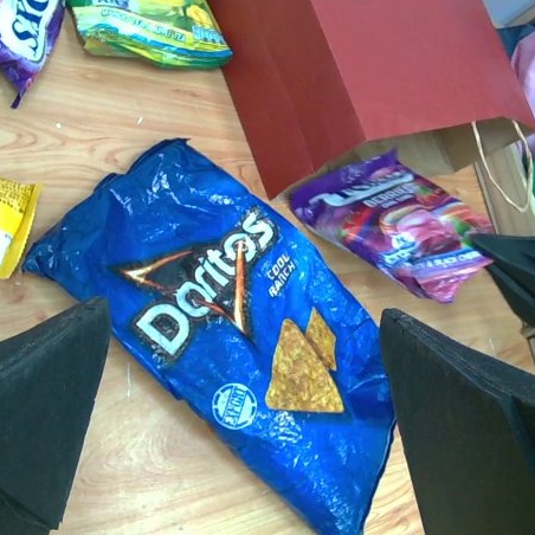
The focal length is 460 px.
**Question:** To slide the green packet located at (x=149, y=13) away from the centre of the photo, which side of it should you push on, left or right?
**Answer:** Right.

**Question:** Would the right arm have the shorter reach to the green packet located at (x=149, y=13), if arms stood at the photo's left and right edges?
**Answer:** No.

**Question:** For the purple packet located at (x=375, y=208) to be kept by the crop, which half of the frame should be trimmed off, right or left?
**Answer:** Left.

